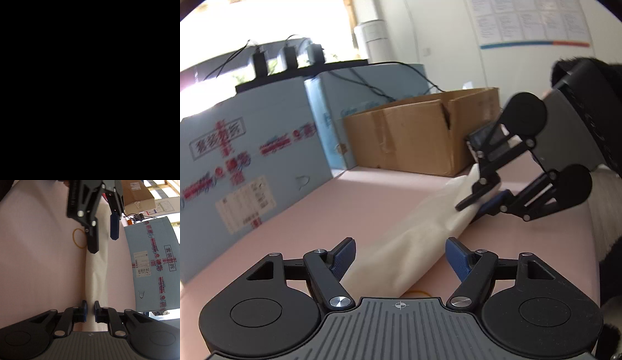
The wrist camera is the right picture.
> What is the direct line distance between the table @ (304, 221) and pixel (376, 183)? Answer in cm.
16.5cm.
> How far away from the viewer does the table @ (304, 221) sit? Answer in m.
0.337m.
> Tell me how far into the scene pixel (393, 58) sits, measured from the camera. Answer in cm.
181.8cm.
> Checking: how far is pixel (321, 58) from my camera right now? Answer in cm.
44.0cm.
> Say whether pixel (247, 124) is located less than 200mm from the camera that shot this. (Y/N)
N.
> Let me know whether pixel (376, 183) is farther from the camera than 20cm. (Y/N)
Y.
